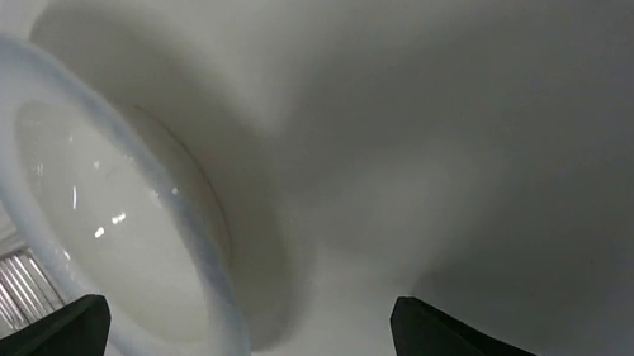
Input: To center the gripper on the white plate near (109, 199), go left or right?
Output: It's left for the white plate near (109, 199).
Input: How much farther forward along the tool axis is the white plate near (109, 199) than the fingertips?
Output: 10.1 cm ahead.
